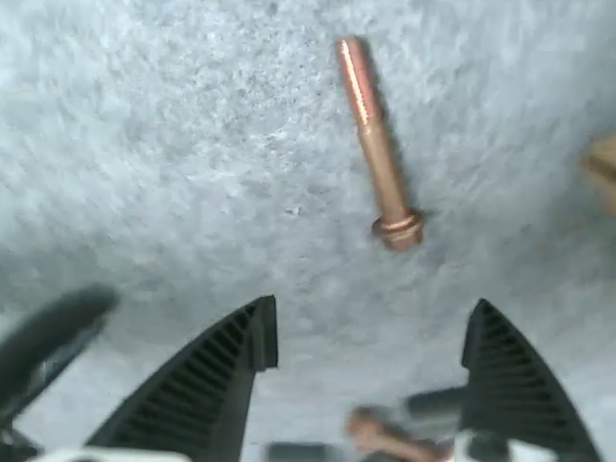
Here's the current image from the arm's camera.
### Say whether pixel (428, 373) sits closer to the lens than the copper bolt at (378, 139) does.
No

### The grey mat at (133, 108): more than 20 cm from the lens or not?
No

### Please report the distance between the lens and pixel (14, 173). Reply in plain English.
17.6 cm or so.

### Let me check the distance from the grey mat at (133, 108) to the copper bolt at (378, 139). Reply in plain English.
About 8.7 cm apart.

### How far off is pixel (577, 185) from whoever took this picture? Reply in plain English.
It's about 16.9 cm away.

